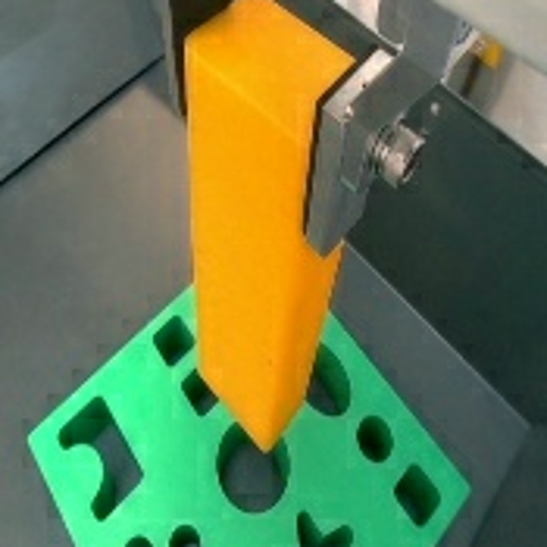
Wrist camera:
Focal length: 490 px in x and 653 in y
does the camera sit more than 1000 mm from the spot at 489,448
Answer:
No
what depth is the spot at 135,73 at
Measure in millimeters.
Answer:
Maybe 572 mm.
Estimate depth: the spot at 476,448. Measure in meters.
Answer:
Around 0.426 m.
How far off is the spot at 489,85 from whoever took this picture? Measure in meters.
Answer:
Around 0.430 m.
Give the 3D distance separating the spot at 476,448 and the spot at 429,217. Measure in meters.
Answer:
My estimate is 0.151 m.
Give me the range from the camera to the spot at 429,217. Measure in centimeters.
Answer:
Estimated at 43.3 cm.
